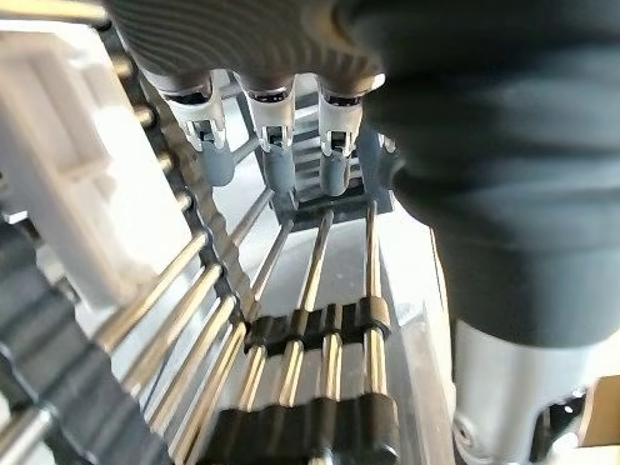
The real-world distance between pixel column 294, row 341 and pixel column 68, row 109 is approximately 146 mm.
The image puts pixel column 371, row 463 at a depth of 140 mm.
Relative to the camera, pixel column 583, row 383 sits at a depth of 66 mm.
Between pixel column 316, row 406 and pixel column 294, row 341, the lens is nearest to pixel column 316, row 406.
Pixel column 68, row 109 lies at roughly 120 mm from the camera.
